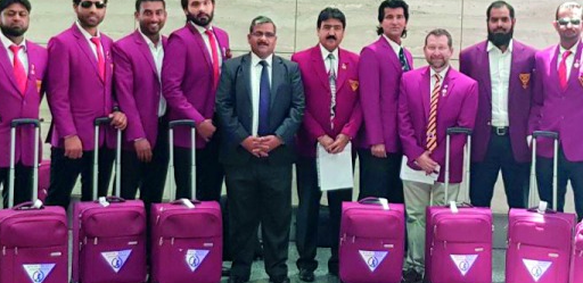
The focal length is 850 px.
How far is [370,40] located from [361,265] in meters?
2.19

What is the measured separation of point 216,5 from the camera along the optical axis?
262 inches

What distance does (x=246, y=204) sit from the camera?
531 cm

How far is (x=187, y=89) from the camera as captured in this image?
532cm

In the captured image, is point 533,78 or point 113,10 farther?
point 113,10

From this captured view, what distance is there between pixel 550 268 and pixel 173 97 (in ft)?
7.92

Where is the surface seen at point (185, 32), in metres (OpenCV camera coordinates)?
(-0.66, -0.68, 5.27)

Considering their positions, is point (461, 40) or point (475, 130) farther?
point (461, 40)

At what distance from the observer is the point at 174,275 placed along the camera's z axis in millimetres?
4898

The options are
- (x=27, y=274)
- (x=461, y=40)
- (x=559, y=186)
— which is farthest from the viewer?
(x=461, y=40)

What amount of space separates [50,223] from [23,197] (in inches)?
35.0

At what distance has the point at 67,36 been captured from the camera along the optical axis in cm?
502

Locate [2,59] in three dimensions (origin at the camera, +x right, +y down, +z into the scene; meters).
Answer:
(-1.59, -0.46, 4.75)

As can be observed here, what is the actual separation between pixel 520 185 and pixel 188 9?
2.37 m

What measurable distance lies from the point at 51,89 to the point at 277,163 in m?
1.39

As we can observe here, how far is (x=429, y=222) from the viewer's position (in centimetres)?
504

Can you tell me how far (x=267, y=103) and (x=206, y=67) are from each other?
1.52 ft

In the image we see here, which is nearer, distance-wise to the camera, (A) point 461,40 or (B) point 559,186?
(B) point 559,186

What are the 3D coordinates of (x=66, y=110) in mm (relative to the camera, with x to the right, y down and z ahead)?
(-1279, -182, 4933)

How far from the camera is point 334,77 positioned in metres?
5.31

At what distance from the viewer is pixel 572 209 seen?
670 cm

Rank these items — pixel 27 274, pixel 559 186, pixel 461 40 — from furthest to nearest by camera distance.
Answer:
pixel 461 40 → pixel 559 186 → pixel 27 274

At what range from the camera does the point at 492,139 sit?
5290mm
